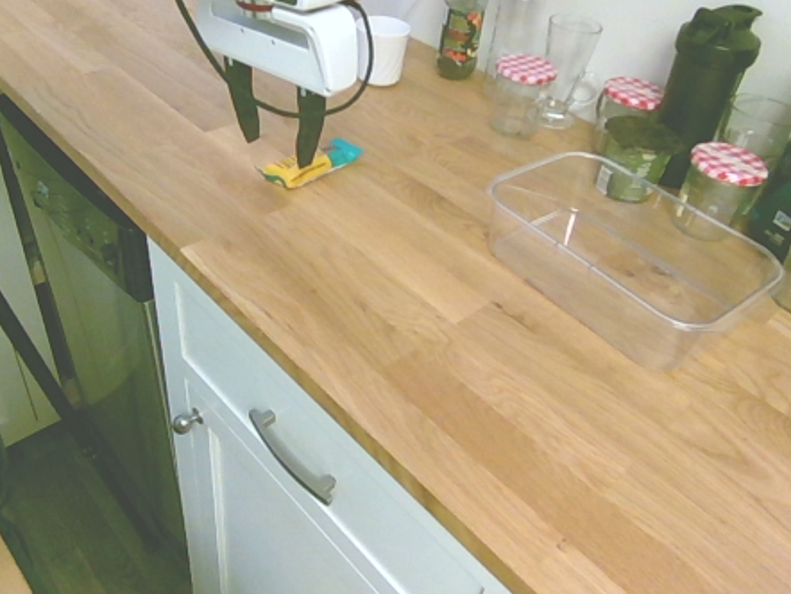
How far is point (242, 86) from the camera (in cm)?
73.4
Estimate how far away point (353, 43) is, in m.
0.63
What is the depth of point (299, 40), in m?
0.64
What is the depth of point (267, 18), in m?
0.65
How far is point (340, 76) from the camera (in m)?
0.63
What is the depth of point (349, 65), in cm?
63.8
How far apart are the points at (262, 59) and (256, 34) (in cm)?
2.4
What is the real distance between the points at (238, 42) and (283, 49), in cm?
6.7
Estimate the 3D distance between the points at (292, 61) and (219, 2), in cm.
11.1
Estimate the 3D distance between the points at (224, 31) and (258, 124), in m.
0.11
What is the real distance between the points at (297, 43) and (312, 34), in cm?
2.8
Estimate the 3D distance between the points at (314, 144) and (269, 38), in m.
0.11
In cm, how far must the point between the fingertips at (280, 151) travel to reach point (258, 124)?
4.4
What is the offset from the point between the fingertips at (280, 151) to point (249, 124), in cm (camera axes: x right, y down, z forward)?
-3.4, -3.0, 0.5
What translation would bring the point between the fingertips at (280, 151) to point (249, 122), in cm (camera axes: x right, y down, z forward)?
-3.4, -3.2, 0.4
